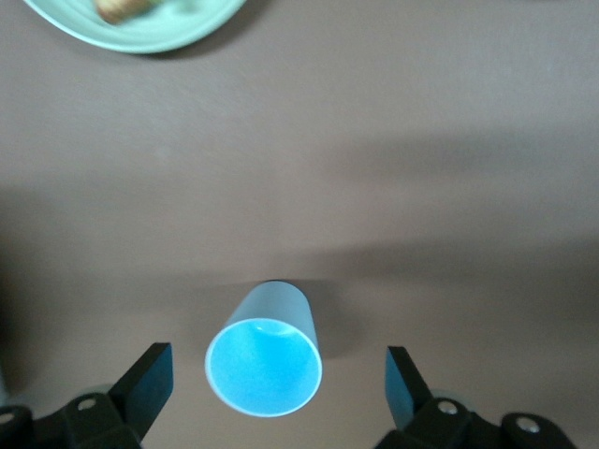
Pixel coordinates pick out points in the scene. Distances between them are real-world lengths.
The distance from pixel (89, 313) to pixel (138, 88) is 20.4 cm.
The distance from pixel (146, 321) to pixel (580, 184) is 38.1 cm.
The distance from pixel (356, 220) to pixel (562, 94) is 17.7 cm.
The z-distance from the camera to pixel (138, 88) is 27.4 cm.
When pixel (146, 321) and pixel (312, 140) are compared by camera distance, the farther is pixel (146, 321).
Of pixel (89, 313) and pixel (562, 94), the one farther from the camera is pixel (89, 313).
